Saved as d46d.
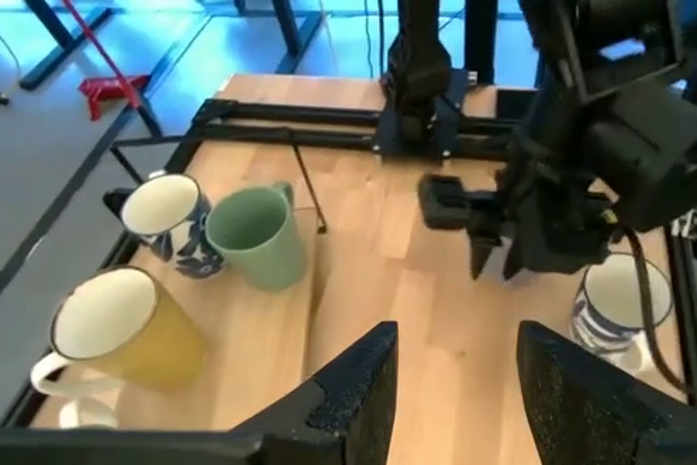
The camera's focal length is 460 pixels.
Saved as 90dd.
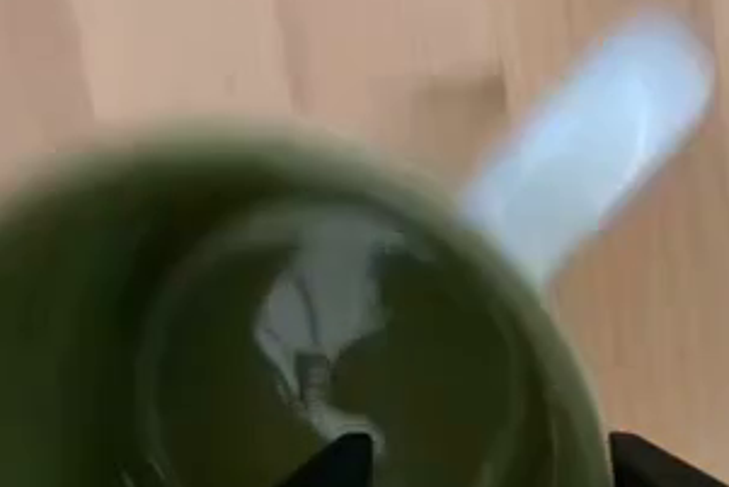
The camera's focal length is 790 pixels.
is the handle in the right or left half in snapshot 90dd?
Right.
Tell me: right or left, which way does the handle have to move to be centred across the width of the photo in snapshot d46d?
Right.
